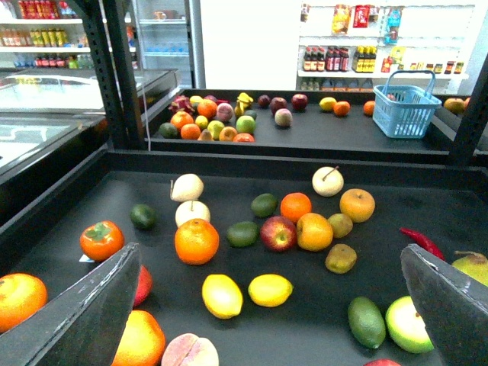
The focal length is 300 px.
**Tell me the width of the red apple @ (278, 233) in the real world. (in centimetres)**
roughly 8.0 cm

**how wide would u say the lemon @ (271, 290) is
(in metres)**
About 0.083 m, judging by the image.

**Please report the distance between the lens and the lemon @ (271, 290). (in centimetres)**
Maybe 55.8 cm.

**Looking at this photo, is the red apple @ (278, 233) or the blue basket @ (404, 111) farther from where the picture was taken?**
That would be the blue basket.

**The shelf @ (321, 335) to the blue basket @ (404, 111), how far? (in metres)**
I get 1.167 m.

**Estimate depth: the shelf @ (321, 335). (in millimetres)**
525 mm or so.

